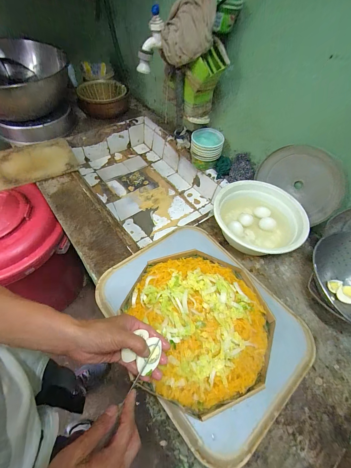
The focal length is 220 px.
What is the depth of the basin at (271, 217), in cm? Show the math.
Opposite edges: (214, 217), (308, 217)
Actual size ≈ 27.3 cm
Apparent size = 308 - 214 = 94 px
Distance = focal length × actual size / apparent size = 220 × 27.3 / 94 = 63.9 cm
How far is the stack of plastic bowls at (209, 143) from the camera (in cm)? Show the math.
Opposite edges: (190, 144), (223, 144)
Actual size ≈ 12.1 cm
Apparent size = 223 - 190 = 33 px
Distance = focal length × actual size / apparent size = 220 × 12.1 / 33 = 80.7 cm
